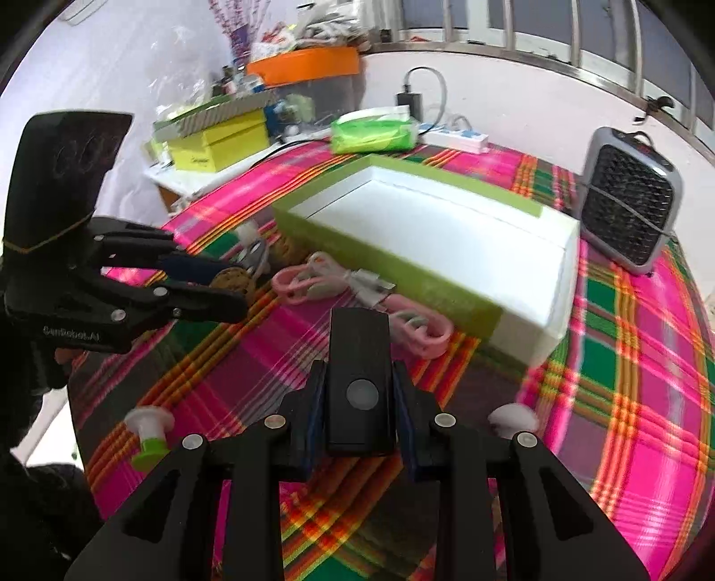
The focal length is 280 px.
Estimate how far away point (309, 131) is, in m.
0.56
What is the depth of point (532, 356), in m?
0.14
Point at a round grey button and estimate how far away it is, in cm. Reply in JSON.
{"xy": [363, 396], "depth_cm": 10.2}
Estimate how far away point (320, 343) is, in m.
0.17
